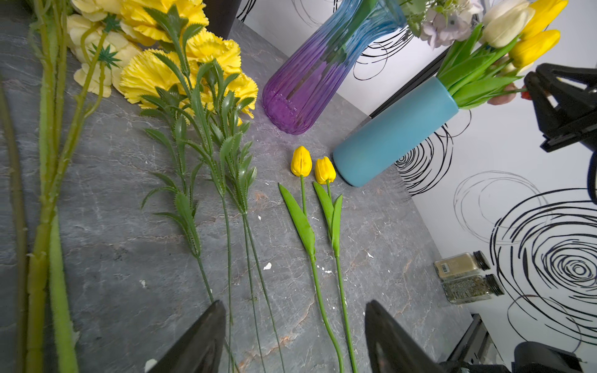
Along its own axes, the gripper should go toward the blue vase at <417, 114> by 199 mm to the right and 35 mm up.
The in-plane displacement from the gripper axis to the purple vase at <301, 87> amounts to 8 mm to the right and 73 mm up.
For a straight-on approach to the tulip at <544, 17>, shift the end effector 299 mm to the right and 147 mm up.
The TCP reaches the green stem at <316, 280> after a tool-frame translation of 24 mm to the right, 123 mm down and 120 mm forward.
